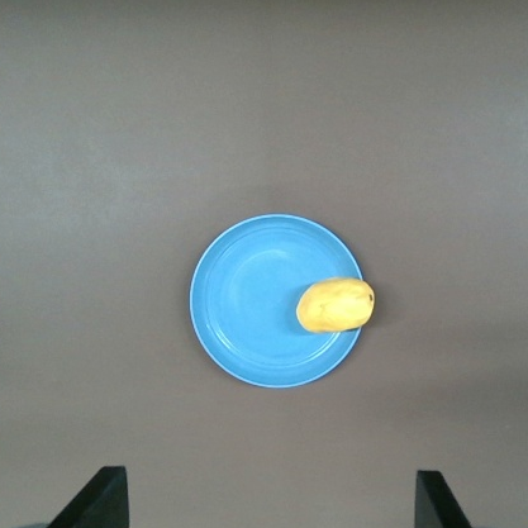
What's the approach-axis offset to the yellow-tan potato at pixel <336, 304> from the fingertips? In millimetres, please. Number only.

355

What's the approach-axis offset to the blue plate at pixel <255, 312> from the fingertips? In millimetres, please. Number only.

418

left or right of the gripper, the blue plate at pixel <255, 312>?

left

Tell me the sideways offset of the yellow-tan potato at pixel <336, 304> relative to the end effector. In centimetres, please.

right: 4.3

